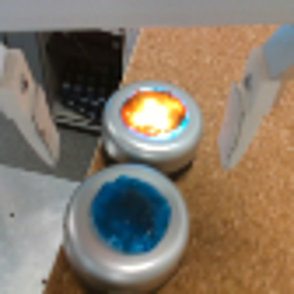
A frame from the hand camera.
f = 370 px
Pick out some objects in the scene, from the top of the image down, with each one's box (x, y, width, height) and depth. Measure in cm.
1. silver round button light: [102, 80, 101, 92]; 23.1 cm
2. silver round button light: [63, 164, 126, 130]; 18.2 cm

